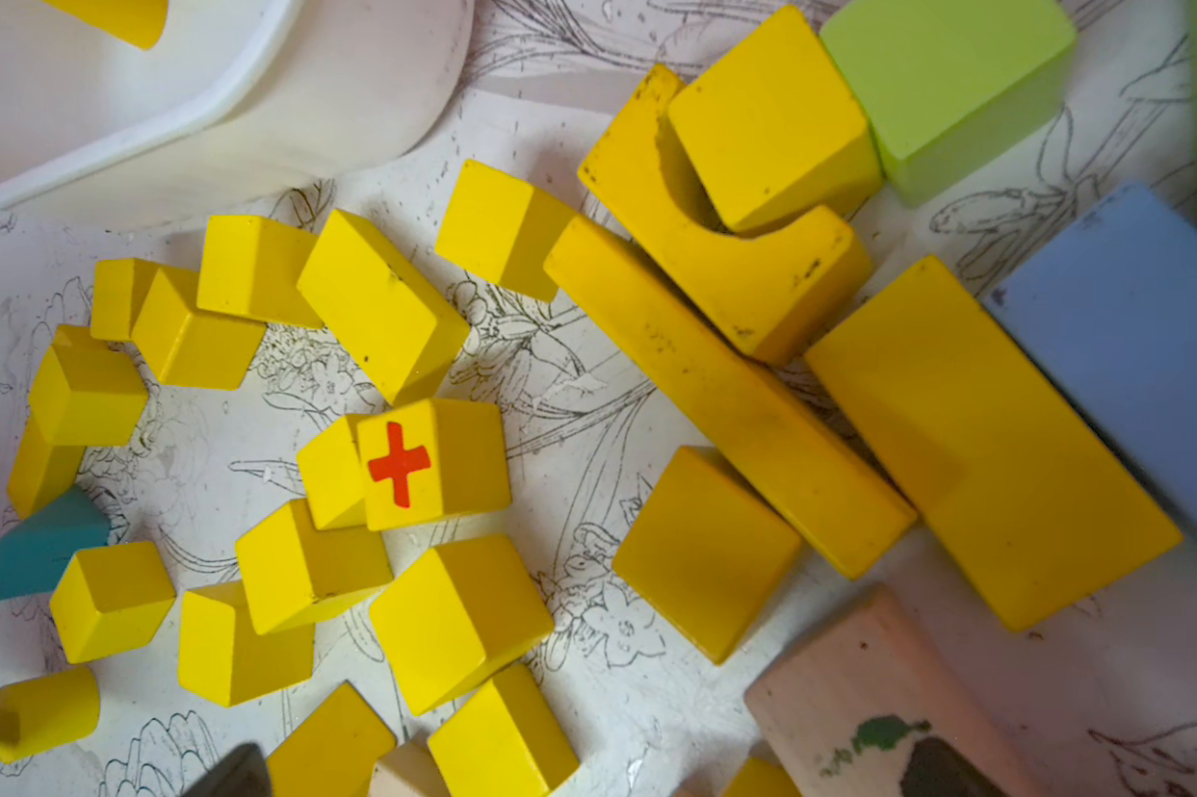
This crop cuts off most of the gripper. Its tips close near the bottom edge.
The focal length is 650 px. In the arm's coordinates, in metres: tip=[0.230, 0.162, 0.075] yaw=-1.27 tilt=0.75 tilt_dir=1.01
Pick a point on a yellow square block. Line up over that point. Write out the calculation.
Yellow square block: at (707, 553)
Where the gripper would land: (738, 665)
Error right in the picture ≈ 0.004 m
Error up in the picture ≈ 0.027 m
Picture right, in the arm's axes = (cos(yaw), sin(yaw)) = (cos(-1.27), sin(-1.27)) = (0.296, -0.955)
Picture up, in the arm's axes = (-sin(yaw), cos(yaw)) = (0.955, 0.296)
Move = error right · picture right + error up · picture up = 0.004 · (0.296, -0.955) + 0.027 · (0.955, 0.296) = (0.027, 0.004) m
Goal = tip + move = (0.230, 0.162) + (0.027, 0.004) = (0.257, 0.166) m
Distance to move = √(0.027² + 0.004²) = 0.027 m
Lined up before moving (within 0.02 m)? 0.027 ≥ 0.02, so no
